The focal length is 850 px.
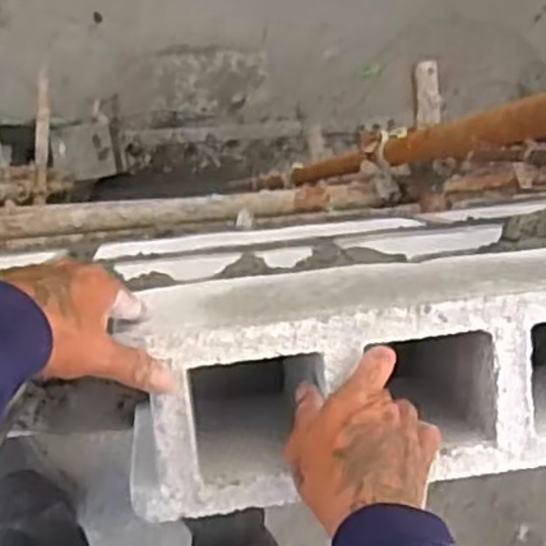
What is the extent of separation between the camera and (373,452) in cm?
47.4

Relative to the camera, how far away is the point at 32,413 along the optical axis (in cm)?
66.2

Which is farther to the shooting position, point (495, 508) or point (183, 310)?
point (495, 508)

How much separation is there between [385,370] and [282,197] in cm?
108.1

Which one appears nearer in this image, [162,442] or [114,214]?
[162,442]

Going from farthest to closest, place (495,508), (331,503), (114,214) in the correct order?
(114,214) > (495,508) > (331,503)

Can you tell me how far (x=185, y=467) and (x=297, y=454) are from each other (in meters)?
0.08

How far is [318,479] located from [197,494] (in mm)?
97

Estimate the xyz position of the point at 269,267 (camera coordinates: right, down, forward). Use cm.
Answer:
(-0.3, -0.4, 72.3)

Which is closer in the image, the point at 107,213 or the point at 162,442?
the point at 162,442

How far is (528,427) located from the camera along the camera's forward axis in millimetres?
556

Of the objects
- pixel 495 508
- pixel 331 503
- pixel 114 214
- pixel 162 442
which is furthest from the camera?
pixel 114 214

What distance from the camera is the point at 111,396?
674 millimetres

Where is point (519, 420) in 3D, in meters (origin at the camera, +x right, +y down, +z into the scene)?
(0.162, 0.097, 0.554)

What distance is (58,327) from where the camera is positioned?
1.444 ft

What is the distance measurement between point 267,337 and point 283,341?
11 millimetres

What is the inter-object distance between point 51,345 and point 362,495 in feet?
0.60

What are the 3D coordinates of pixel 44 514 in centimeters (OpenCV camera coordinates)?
(-27.0, 28.5, 97.5)

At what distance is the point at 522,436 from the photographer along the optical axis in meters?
0.56

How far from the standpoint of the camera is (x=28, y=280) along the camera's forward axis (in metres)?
0.45

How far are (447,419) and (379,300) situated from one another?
0.15 meters

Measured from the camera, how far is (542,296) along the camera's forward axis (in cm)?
54.4

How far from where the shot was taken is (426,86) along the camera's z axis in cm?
152.5
